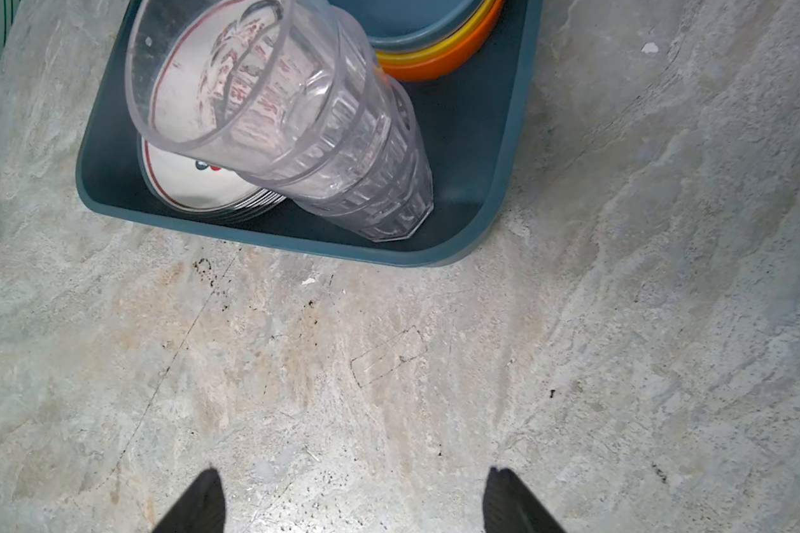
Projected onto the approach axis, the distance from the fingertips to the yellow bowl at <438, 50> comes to 21.8 centimeters.
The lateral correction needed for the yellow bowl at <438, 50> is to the right.
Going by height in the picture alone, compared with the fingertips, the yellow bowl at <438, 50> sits higher.
